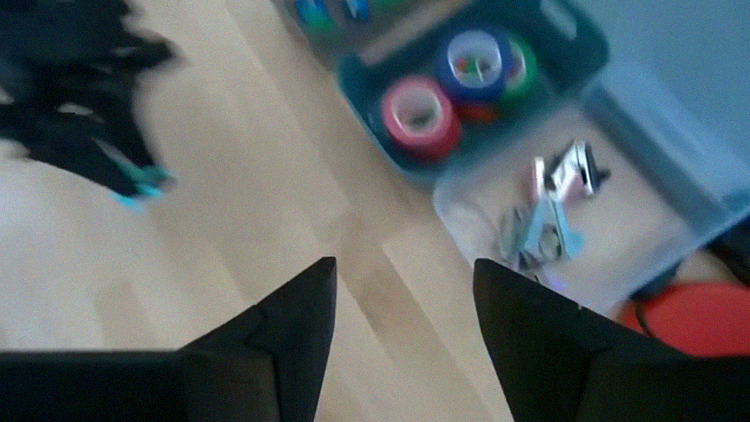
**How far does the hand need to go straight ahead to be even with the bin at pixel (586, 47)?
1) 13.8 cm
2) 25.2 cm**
2) 25.2 cm

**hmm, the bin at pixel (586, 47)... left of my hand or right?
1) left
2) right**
2) right

